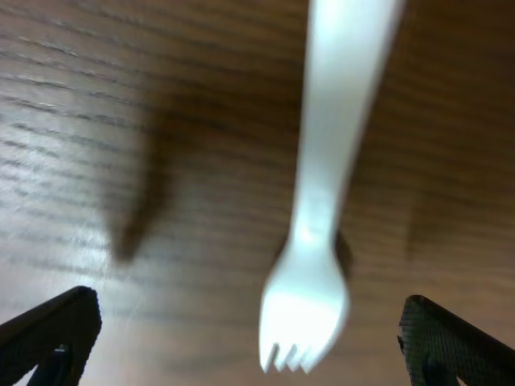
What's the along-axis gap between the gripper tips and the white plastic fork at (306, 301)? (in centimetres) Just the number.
1.2
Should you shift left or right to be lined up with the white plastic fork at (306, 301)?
right
